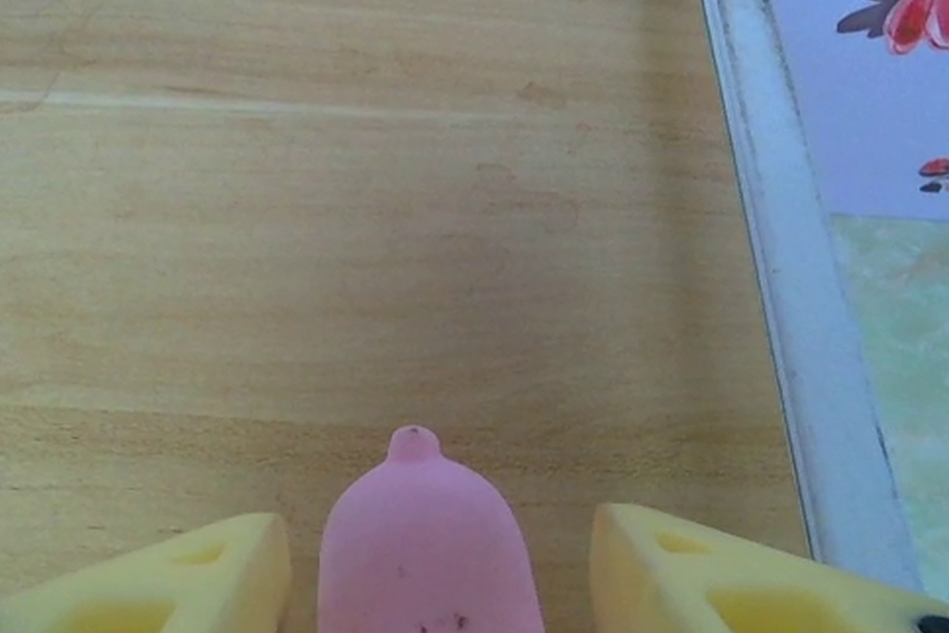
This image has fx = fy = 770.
If I exchange the positions of the white frame rail at <775, 204> and the pink pig toy at <426, 596>, which way does the white frame rail at <775, 204> travel in this photo, right or left?
[A] right
[B] left
B

Wedging a spacer between the pink pig toy at <426, 596> and the white frame rail at <775, 204>, should it be placed just left or right of the pink pig toy at <426, 596> in the image?
[A] right
[B] left
A

In image coordinates where y increases downward, which object has the smaller y value: the white frame rail at <775, 204> or the pink pig toy at <426, 596>?
[A] the white frame rail
[B] the pink pig toy
A

